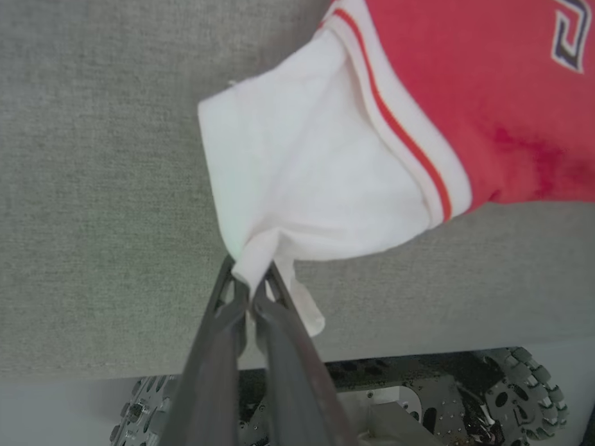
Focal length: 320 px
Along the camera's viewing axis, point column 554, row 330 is 21cm out.
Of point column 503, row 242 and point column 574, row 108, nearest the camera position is point column 574, row 108.
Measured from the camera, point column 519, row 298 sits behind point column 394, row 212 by 6cm.
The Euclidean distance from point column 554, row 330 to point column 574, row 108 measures 14cm.
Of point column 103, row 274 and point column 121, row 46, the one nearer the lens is point column 121, row 46.
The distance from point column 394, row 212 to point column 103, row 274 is 12cm.
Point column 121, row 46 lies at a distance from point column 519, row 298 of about 23cm.
